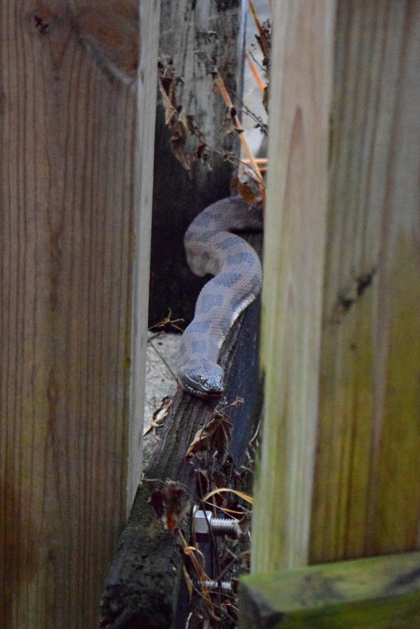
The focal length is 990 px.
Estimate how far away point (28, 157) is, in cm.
73.8
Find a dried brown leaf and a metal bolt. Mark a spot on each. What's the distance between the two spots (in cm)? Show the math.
Dried brown leaf: at (212, 438), depth ≈ 92.7 cm
Metal bolt: at (215, 524), depth ≈ 81.4 cm
Offset across the image ≈ 5.7 cm
Depth offset = 92.7 - 81.4 = 11.3 cm
Distance = sqrt(offset across the image^2 + depth offset^2) = sqrt(5.7^2 + 11.3^2) = 12.7 cm
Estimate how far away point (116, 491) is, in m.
0.757
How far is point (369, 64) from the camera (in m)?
0.618
